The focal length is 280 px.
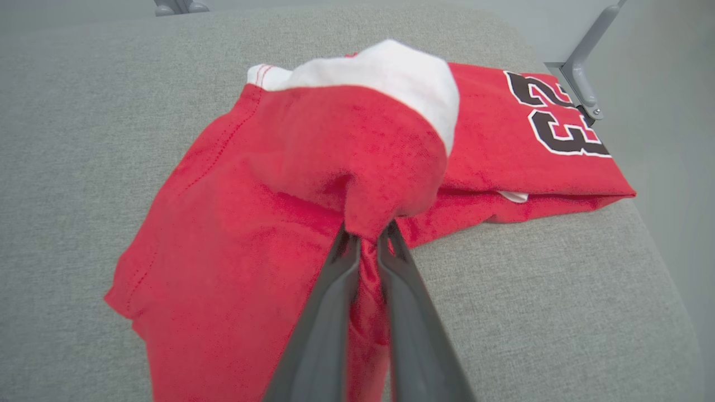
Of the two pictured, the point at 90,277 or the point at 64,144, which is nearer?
the point at 90,277

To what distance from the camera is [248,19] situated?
1.011 ft

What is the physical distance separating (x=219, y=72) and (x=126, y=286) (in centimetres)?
19.8

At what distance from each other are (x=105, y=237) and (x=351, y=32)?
28.9 centimetres

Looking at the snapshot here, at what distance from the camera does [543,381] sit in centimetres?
16.0

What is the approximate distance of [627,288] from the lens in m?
0.19

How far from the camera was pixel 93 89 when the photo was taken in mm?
237

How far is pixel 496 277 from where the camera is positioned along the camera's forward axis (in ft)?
0.61

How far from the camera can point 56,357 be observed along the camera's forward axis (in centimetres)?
14.9

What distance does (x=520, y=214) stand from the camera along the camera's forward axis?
0.20m

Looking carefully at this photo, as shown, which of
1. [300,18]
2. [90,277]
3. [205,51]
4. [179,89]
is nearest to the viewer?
[90,277]

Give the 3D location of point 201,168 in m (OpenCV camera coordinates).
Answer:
(-0.086, -0.018, 0.152)

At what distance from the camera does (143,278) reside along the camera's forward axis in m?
0.14

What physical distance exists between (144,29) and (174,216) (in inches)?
11.16

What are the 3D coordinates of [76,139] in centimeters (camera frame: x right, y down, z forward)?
(-22.2, -4.8, 21.0)

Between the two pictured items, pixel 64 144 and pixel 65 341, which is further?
pixel 64 144

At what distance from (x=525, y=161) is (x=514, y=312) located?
0.10 m

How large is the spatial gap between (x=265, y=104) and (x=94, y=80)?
21.7 centimetres

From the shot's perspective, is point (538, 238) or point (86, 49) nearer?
point (538, 238)

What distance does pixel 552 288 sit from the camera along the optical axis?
184 mm

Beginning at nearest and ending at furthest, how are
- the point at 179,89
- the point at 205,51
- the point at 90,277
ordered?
the point at 90,277, the point at 179,89, the point at 205,51

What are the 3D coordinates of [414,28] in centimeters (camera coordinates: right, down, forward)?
(6.6, -19.6, 31.2)

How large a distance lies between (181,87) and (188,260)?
184 millimetres
